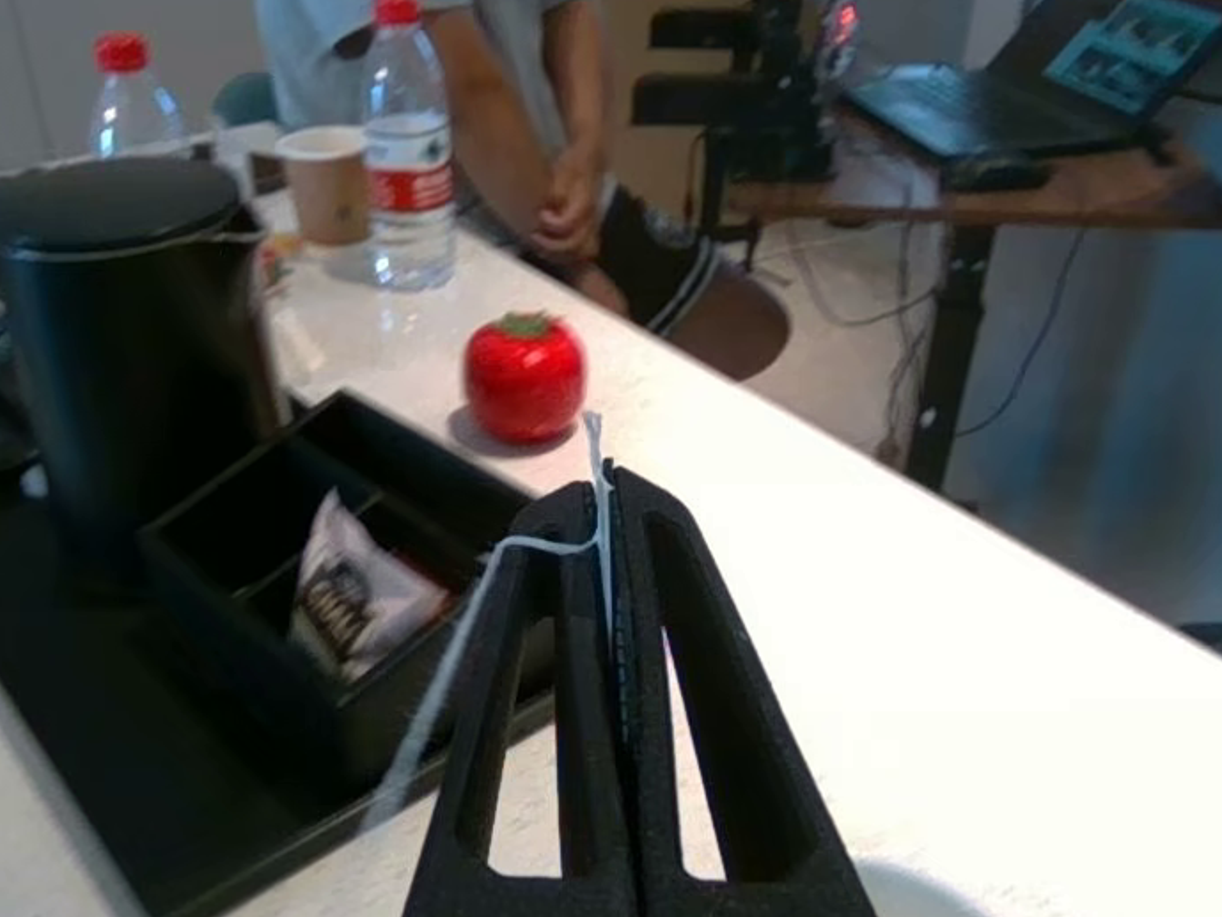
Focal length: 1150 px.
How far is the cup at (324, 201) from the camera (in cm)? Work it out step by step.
Physical size ≈ 8.8 cm
Edges: (318, 128), (328, 243)
Size in the image = √((328 - 318)² + (243 - 128)²) = 115 px
Distance from the camera = focal length × physical size / size in the image = 1150 × 8.8 / 115 = 88.0 cm
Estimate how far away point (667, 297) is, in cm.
141.8
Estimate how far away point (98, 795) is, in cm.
47.0
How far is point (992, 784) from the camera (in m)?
0.47
